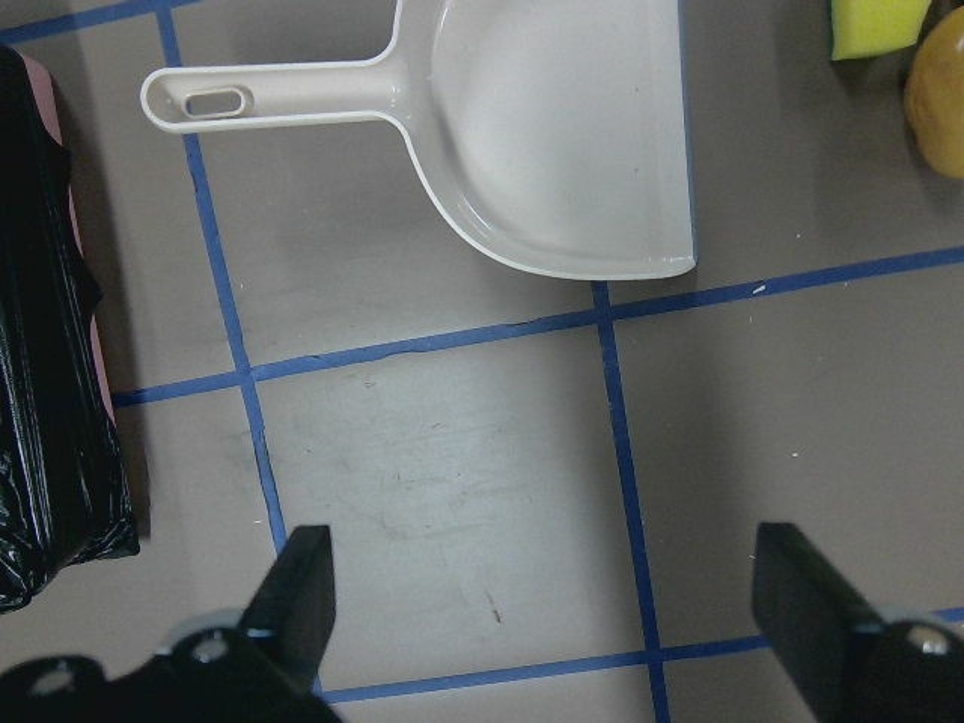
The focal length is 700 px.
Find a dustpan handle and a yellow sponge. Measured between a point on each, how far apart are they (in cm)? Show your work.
Dustpan handle: at (298, 94), depth ≈ 36.0 cm
Yellow sponge: at (868, 26), depth ≈ 39.3 cm
Offset in the image plane ≈ 31.4 cm
Depth offset = 39.3 − 36.0 = 3.3 cm
Straight-line distance = √(offset in the image plane² + depth offset²) = √(31.4² + 3.3²) = 31.6 cm
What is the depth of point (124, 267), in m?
0.460
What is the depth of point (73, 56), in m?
0.441
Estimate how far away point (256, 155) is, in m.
0.445
